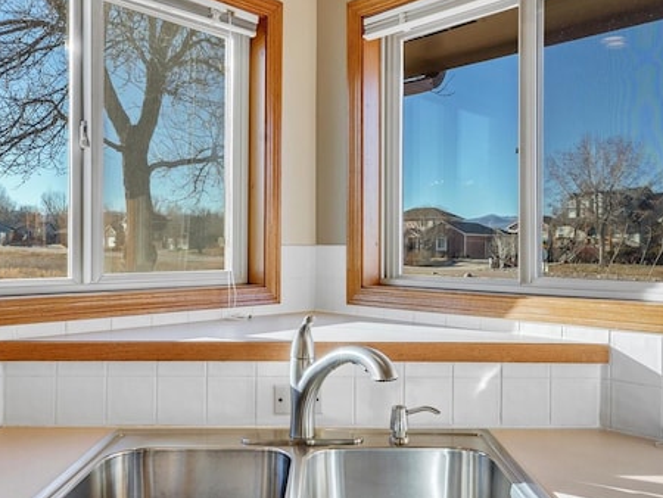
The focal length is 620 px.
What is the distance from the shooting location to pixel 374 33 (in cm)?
230

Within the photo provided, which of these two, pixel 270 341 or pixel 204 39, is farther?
pixel 204 39

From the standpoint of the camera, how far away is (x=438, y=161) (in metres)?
2.24

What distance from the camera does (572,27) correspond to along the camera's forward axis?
187 centimetres

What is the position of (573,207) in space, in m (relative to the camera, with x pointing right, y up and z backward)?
(0.72, 0.12, -1.85)

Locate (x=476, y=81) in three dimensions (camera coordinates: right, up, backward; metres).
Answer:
(0.50, 0.57, -2.13)

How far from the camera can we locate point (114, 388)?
1.60 meters

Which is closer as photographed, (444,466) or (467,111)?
(444,466)

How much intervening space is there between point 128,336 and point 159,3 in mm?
1075

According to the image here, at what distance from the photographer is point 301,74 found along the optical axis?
2.46 meters

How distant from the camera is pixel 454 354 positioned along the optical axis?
1606 millimetres

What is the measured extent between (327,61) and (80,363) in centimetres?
149

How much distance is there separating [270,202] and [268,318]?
0.44 metres

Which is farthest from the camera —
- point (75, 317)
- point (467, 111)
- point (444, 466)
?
point (467, 111)

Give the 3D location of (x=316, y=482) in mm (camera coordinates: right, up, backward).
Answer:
(-35, -530, -1418)

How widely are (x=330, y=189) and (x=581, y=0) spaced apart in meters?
1.09

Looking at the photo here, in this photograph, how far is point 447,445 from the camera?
1.47m

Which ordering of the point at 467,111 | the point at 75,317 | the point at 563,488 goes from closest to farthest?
the point at 563,488
the point at 75,317
the point at 467,111

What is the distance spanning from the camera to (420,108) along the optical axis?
231 centimetres

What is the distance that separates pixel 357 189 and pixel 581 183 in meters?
0.82

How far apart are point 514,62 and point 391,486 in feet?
4.49

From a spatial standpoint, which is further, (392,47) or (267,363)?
(392,47)

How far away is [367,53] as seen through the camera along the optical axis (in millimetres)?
2356
